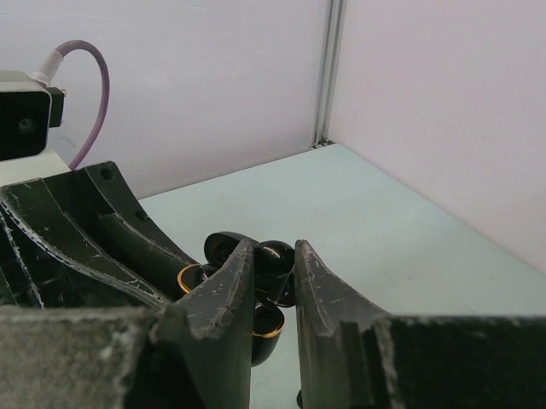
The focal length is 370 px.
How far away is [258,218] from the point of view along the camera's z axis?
71.5cm

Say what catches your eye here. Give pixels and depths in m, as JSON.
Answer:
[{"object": "black earbud", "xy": [276, 260], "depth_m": 0.145}]

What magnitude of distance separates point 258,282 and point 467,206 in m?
0.69

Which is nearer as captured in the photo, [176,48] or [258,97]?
[176,48]

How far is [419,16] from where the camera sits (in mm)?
687

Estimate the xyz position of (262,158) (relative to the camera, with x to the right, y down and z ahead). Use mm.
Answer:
(-28, -123, 991)

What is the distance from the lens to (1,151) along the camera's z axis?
0.19 m

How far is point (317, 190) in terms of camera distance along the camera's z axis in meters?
0.80

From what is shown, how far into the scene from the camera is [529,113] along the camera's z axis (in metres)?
0.57

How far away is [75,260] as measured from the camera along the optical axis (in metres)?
0.17

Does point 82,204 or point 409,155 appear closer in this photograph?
point 82,204

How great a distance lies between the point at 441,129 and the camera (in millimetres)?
716

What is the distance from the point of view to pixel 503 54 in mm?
582

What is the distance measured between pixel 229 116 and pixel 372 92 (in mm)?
334

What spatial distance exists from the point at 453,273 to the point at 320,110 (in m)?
0.56

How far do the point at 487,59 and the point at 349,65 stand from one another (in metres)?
0.34

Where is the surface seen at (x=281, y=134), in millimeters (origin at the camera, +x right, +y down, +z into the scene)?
(24, -187, 981)

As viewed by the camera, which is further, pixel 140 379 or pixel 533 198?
pixel 533 198
